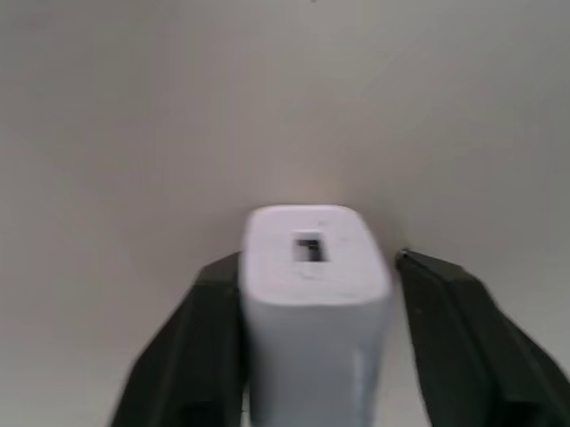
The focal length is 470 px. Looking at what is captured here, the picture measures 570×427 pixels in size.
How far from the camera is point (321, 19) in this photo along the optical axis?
3.39 inches

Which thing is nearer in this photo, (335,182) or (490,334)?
(490,334)

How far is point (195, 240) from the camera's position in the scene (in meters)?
0.10

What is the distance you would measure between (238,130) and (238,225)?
20mm

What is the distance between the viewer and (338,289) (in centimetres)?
7.5

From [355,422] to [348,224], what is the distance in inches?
1.46

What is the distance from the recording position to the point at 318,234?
3.57 inches

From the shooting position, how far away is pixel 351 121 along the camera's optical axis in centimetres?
9.3

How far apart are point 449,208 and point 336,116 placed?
3.1 cm

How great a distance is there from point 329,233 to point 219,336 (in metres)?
0.03

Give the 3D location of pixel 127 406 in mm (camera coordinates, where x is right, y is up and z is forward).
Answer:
(-22, -27, 64)

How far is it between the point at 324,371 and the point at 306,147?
43 mm

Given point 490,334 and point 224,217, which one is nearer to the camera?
point 490,334

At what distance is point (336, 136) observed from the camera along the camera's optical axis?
9.4 centimetres

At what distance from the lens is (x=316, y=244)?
8.9 cm

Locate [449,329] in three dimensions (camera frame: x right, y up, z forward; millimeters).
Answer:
(27, -19, 77)

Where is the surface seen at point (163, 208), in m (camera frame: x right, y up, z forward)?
(-0.025, 0.001, 0.098)

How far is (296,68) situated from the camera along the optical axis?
3.51 inches

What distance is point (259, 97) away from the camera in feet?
0.30

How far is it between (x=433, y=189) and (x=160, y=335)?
0.200ft

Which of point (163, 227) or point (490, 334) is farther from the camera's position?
point (163, 227)
